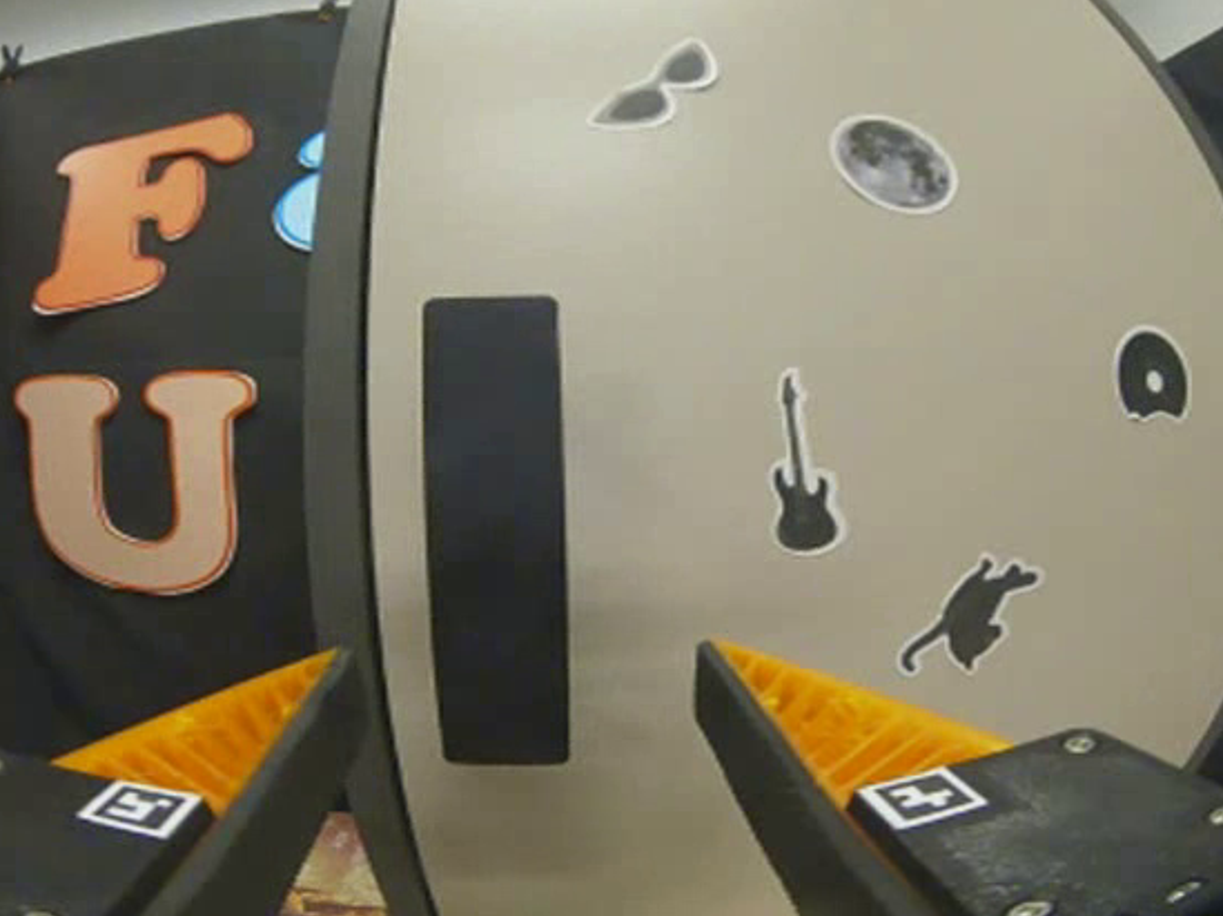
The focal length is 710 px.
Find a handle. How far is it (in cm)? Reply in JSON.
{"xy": [493, 524], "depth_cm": 16.6}
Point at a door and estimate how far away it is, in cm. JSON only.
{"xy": [872, 453], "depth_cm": 18.4}
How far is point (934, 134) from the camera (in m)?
0.21
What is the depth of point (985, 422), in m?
0.18
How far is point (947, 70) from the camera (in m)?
0.22
